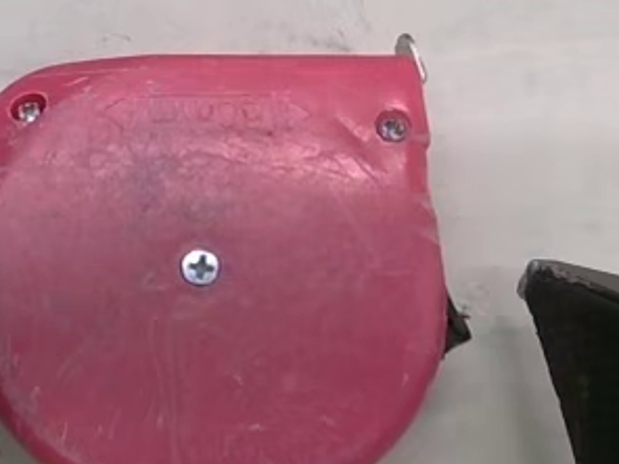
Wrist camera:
Pixel (208, 122) is at a depth of 93 mm.
The tape measure at (201, 270) is at a depth of 88 mm.
Pixel (381, 230) is at a depth of 95 mm.
Pixel (582, 207) is at a depth of 123 mm.
Pixel (254, 90) is at a depth of 98 mm.
Pixel (582, 51) is at a depth of 133 mm.
